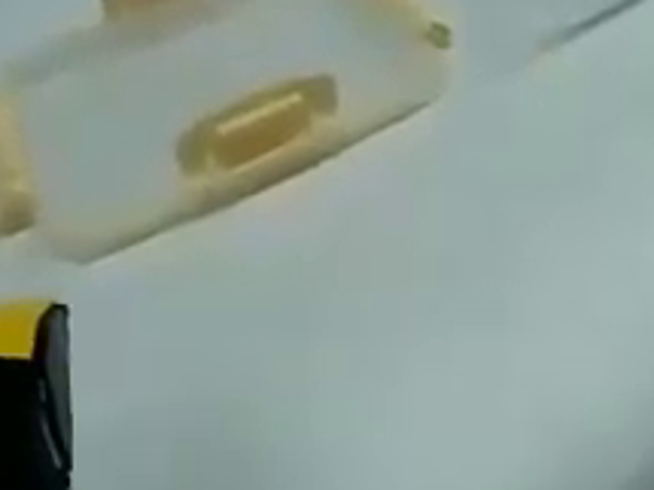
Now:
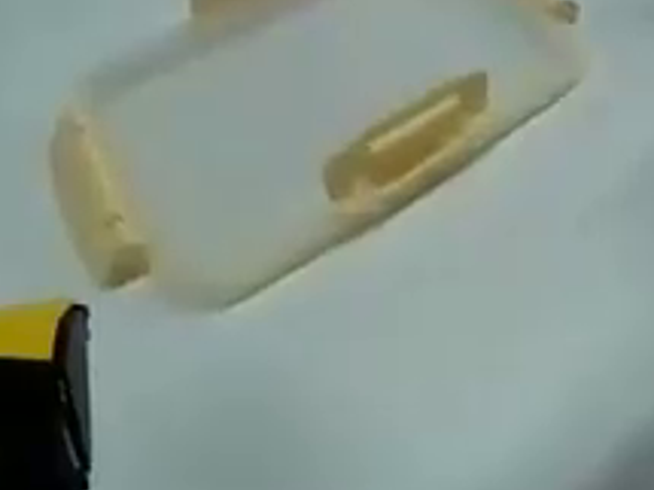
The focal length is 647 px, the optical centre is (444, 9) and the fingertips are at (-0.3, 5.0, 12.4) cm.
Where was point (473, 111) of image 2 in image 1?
[321, 110]
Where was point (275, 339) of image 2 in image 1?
[124, 289]
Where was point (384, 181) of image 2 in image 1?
[234, 162]
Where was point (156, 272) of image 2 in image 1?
[38, 226]
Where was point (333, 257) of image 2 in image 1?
[189, 228]
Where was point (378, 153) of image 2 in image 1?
[225, 135]
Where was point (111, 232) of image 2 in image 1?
[7, 188]
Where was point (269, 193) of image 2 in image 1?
[138, 168]
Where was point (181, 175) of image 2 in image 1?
[73, 148]
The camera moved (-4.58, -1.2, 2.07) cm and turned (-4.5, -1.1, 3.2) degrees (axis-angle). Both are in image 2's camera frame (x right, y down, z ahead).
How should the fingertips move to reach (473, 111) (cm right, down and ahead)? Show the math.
Same point in image 1: (321, 110)
Lens distortion: small
Corrected for the turn = (321, 110) rotated by (4.5, 1.1, -3.2) degrees = (339, 64)
Parallax in x = 339 - 473 = -134 px
Pixels from centre = 339 - 444 = -105 px
Depth = (focal length × move right - pixels from centre × move ahead) / parallax = (647 × (-4.58) - (-105) × 2.07) / (-134) = (-2963.26 - (-217.35)) / (-134) = -2745.91 / (-134) = 20.5 cm
Right of the camera = (x - centre x) × depth / focal length = (473 - 444) × 20.5 / 647 = 0.9 cm
Down from the camera = (y - centre y) × depth / focal length = (111 - 9) × 20.5 / 647 = 3.2 cm
From the fingertips = (right, down, depth) - fingertips = (0.9, 3.2, 20.5) - (-0.3, 5.0, 12.4) = (1.2, -1.8, 8.1) cm
Between the fingers? no
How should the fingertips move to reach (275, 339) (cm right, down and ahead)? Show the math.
Same point in image 1: (124, 289)
Lens distortion: too large to triangulate
Depth ≈ 16.1 cm
Right of the camera ≈ -4.8 cm
Down from the camera ≈ 9.3 cm
From the fingertips = (right, down, depth) - fingertips = (-4.8, 9.3, 16.1) - (-0.3, 5.0, 12.4) = (-4.5, 4.3, 3.7) cm
Between the fingers? no
